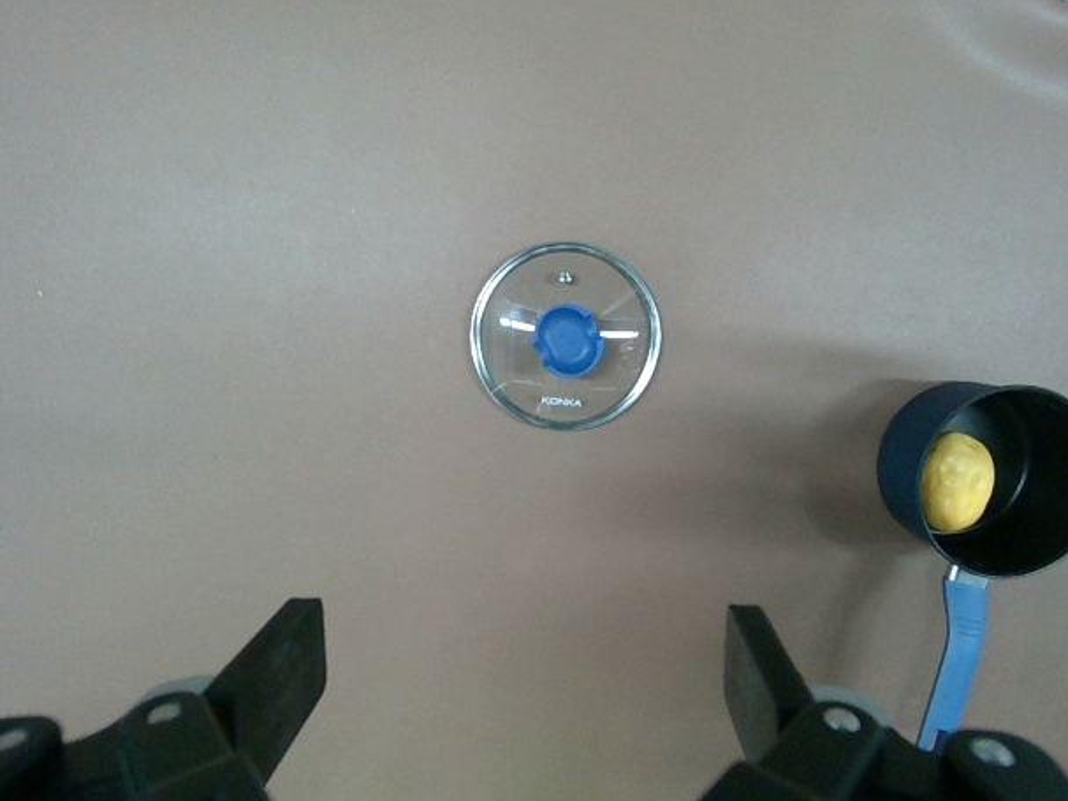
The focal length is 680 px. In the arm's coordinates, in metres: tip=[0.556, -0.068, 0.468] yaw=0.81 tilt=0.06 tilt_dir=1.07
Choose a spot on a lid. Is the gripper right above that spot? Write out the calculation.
Lid: pixel (569, 335)
Spot straight below the gripper: (531, 416)
Gap right in the image ≈ 0.033 m
Gap up in the image ≈ 0.074 m
Image right, in the arm's axes = (cos(yaw), sin(yaw)) = (cos(0.81), sin(0.81)) = (0.689, 0.724)
Image up, in the arm's axes = (-sin(yaw), cos(yaw)) = (-0.724, 0.689)
Move = gap right * image right + gap up * image up = 0.033 * (0.689, 0.724) + 0.074 * (-0.724, 0.689) = (-0.031, 0.075) m
New position = tip + move = (0.556, -0.068) + (-0.031, 0.075) = (0.525, 0.007) m
Length of the move = sqrt((-0.031)^2 + 0.075^2) = 0.081 m
Lined up (within 0.02 m)? 0.081 >= 0.02, so no
